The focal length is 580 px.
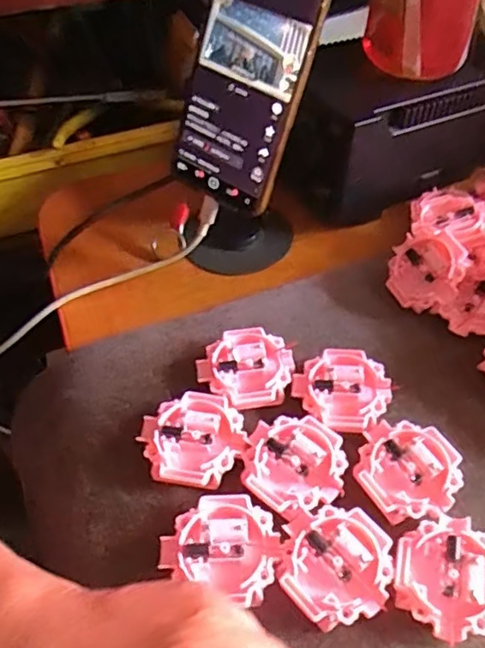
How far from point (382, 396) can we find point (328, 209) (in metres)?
0.162

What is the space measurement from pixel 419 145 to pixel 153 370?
0.251 m

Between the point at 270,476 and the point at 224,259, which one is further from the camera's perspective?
the point at 224,259

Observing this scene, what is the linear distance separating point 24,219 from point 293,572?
404mm

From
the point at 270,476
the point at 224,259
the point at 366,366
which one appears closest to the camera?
the point at 270,476

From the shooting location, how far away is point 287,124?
1.141 feet

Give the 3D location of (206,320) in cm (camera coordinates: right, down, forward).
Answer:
(-2.3, -0.2, 38.3)

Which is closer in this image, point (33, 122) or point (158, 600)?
point (158, 600)

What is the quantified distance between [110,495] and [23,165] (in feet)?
1.011

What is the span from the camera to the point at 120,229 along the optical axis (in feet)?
1.434

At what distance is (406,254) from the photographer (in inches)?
15.18

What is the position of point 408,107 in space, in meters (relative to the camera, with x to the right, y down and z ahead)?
(0.114, -0.148, 0.396)

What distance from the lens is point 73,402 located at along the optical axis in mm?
351

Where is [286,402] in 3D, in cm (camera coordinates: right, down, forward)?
(2.6, 4.6, 33.4)

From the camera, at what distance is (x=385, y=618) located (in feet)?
0.848

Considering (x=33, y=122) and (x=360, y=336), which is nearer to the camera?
(x=360, y=336)

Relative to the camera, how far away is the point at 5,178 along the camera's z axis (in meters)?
0.498

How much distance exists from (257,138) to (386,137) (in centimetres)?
9.7

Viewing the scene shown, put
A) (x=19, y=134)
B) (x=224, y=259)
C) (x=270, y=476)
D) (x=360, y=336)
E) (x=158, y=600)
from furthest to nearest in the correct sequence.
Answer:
(x=19, y=134) > (x=224, y=259) > (x=360, y=336) > (x=270, y=476) > (x=158, y=600)

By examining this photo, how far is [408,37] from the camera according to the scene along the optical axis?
395 millimetres

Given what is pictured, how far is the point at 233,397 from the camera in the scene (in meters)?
0.331

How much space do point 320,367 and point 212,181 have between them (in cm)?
14.2

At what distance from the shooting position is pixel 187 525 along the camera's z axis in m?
0.281
